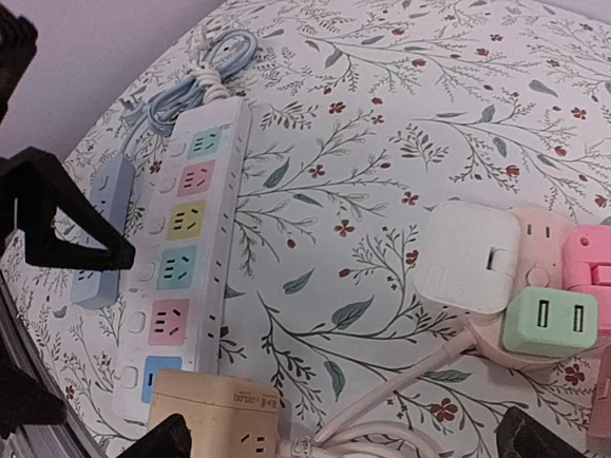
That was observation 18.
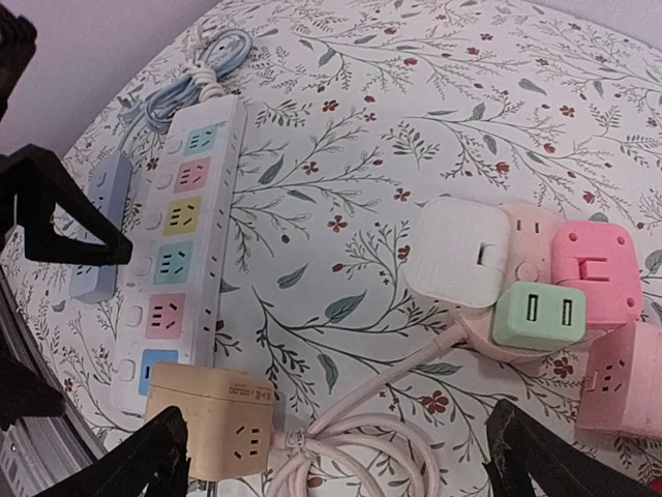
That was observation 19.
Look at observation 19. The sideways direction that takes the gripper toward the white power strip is left.
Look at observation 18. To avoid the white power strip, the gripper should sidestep right.
